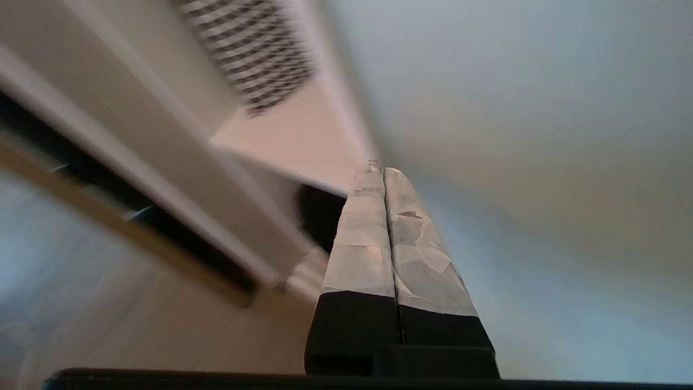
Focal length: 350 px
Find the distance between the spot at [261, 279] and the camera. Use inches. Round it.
Maybe 43 inches.

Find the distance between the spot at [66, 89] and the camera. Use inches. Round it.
Maybe 19 inches.

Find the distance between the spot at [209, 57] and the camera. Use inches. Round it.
Maybe 24 inches.

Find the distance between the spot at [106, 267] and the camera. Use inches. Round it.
Maybe 55 inches.

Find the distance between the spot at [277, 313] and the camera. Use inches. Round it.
Maybe 40 inches.

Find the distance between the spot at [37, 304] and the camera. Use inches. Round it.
Maybe 55 inches.

